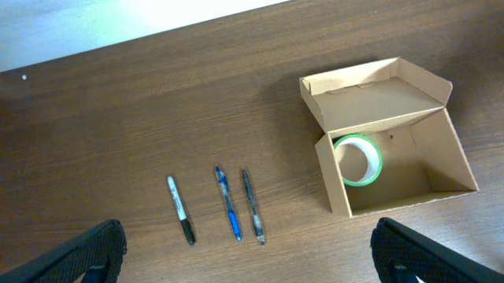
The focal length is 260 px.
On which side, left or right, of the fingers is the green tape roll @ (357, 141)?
right
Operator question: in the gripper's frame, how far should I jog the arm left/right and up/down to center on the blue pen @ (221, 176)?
6.2cm to the left and 20.6cm down
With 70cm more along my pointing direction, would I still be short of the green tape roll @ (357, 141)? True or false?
false
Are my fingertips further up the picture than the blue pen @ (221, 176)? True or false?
false
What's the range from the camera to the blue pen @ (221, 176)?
49.5cm
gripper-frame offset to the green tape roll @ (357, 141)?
18.5cm to the right, 12.6cm down and 33.8cm forward
